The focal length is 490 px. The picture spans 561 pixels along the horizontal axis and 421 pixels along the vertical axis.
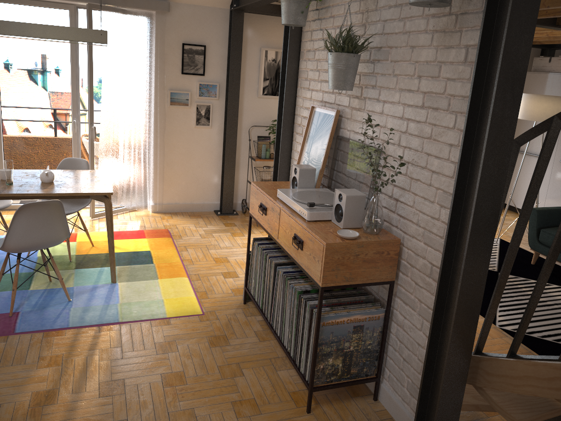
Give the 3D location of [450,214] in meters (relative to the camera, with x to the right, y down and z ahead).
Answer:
(0.72, 0.10, 2.04)

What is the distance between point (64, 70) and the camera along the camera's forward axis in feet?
17.3

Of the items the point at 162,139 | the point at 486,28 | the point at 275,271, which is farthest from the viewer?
the point at 162,139

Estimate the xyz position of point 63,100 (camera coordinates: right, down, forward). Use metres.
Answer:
(-2.39, -0.99, 5.35)

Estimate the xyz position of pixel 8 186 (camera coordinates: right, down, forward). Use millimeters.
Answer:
(-2024, -24, 3612)

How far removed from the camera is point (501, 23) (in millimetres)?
1847

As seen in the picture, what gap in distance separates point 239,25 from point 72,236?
2842 millimetres

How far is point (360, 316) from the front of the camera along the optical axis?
2.56 meters

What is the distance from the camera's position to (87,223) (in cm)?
519

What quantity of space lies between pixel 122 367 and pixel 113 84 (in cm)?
328

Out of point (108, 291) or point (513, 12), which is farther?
point (108, 291)

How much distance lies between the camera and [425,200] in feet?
7.72

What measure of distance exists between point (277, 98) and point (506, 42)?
426 centimetres

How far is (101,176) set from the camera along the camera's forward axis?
4.15 m

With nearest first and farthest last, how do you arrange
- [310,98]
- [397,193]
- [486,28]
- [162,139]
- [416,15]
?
[486,28] < [416,15] < [397,193] < [310,98] < [162,139]

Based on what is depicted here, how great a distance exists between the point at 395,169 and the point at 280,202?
30.4 inches

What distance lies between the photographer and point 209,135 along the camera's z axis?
5.75 metres

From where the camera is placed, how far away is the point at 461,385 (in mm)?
2141

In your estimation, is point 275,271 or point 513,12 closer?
point 513,12

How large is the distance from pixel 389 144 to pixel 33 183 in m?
2.75

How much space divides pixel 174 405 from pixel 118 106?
3538 mm

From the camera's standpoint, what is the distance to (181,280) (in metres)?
3.98
